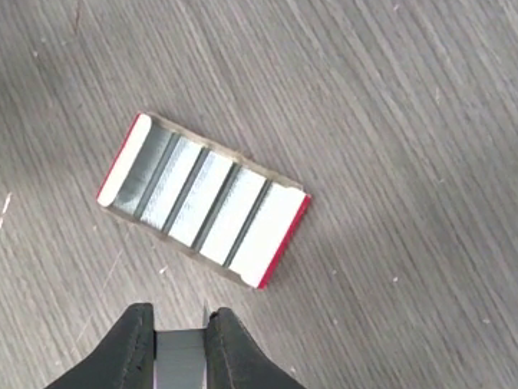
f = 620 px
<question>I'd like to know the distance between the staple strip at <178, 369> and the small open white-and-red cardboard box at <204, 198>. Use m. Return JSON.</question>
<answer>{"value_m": 0.091}</answer>
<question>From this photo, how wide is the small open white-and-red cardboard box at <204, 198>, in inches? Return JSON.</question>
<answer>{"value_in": 1.6}</answer>
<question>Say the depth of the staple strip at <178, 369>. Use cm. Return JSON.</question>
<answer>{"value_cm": 15.6}</answer>
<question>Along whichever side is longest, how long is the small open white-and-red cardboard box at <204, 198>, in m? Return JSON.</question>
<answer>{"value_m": 0.072}</answer>
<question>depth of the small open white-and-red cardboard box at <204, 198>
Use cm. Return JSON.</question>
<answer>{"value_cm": 23.2}</answer>
